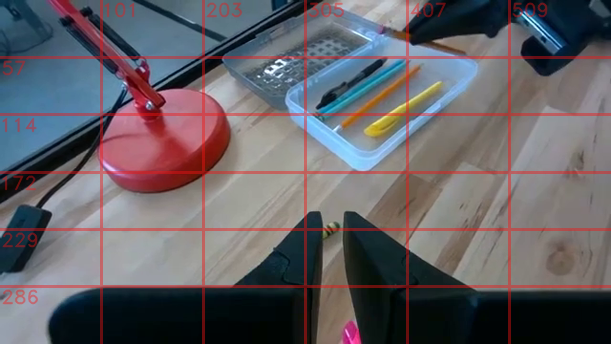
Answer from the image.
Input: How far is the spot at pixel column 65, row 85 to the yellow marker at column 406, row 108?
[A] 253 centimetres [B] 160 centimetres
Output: A
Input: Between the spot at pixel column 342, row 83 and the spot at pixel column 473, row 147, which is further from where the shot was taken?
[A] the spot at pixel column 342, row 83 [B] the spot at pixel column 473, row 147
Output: A
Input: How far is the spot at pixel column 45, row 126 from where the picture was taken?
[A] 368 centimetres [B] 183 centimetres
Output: B
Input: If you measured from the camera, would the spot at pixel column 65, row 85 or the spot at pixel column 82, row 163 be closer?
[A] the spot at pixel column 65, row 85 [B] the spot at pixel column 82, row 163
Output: B
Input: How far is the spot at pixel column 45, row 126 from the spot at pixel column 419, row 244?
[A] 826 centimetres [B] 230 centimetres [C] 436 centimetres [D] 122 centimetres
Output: B
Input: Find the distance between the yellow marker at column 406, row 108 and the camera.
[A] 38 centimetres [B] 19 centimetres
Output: A
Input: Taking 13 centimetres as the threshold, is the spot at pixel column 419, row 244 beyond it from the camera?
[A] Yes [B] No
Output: A
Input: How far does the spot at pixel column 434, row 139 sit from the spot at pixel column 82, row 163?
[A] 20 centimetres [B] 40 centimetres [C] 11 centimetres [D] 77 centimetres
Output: B
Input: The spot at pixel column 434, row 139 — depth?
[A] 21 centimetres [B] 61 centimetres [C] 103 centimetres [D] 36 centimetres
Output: D
